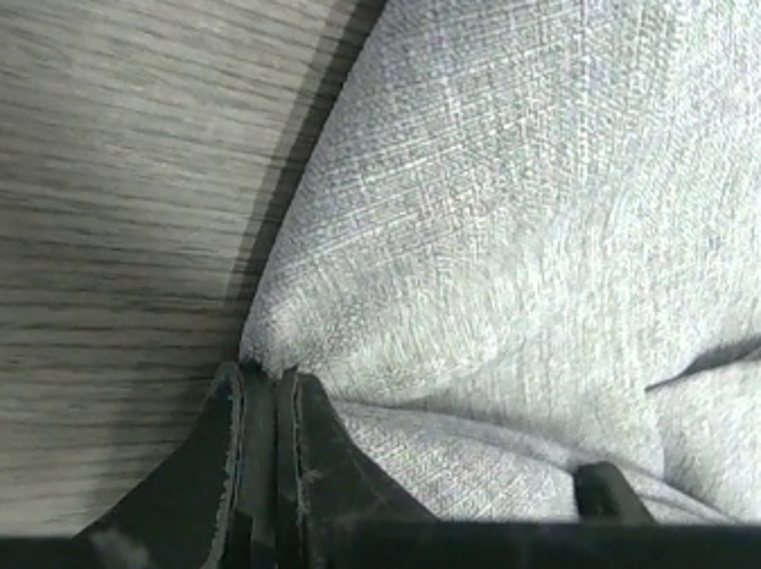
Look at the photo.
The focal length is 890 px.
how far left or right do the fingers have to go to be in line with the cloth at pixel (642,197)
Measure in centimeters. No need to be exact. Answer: Around 8 centimetres to the right.
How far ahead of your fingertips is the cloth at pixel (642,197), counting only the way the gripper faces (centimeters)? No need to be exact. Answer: Roughly 5 centimetres ahead of the tips.
